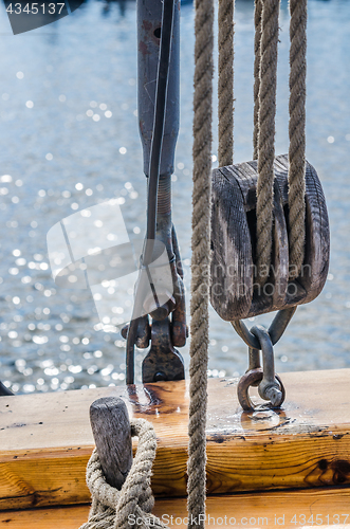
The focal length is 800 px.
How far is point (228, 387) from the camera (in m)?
1.06
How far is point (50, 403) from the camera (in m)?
1.05
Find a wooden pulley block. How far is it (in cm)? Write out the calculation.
Location: (242, 242)
Opposite edges: (261, 312), (276, 158)
Apparent size = √((276 - 261)² + (312 - 158)²) = 155 px
Real size ≈ 16.8 cm
Depth = focal length · real size / apparent size = 800 · 16.8 / 155 = 86.7 cm
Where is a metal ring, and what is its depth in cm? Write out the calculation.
Location: (272, 329)
Opposite edges: (240, 336), (295, 310)
Apparent size = √((295 - 240)² + (336 - 310)²) = 61 px
Real size ≈ 7.3 cm
Depth = focal length · real size / apparent size = 800 · 7.3 / 61 = 95.7 cm
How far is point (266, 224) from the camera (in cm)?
84.9
